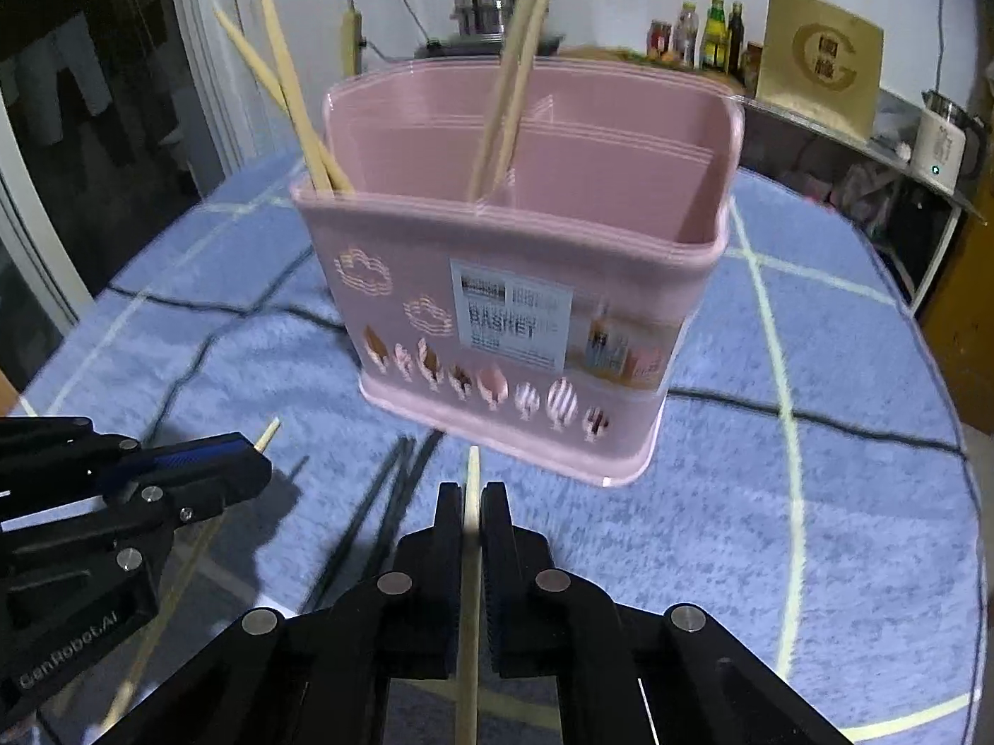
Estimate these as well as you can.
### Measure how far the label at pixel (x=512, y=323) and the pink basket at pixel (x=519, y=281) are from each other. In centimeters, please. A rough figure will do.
Approx. 2 cm

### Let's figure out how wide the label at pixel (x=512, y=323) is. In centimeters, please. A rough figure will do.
Approx. 4 cm

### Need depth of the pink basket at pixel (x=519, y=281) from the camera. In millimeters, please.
Approx. 121 mm

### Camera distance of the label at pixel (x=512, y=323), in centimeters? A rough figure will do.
Approx. 14 cm

